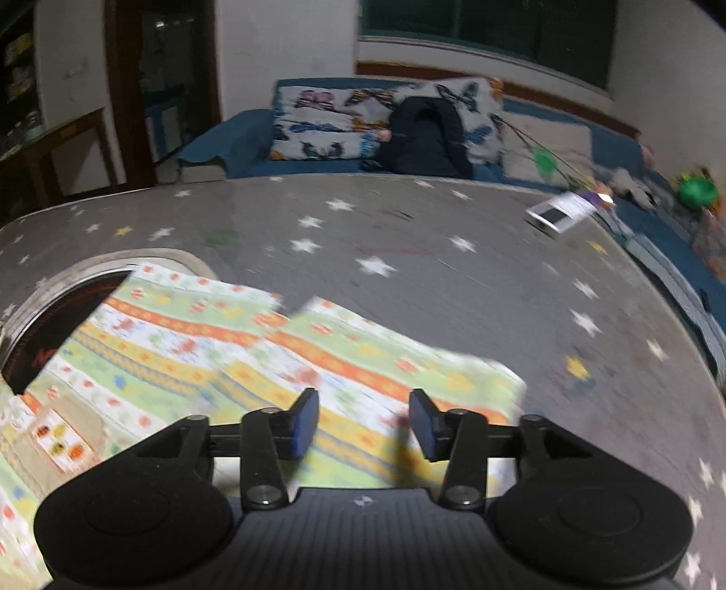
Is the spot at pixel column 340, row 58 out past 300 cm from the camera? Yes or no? No
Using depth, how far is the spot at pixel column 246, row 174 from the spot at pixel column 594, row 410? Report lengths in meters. 1.358 m
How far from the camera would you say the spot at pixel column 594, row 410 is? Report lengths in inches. 7.3 in
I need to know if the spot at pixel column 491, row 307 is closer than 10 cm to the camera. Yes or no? No
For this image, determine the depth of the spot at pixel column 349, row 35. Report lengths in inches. 52.6 in
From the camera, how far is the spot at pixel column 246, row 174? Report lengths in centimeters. 121.0 cm
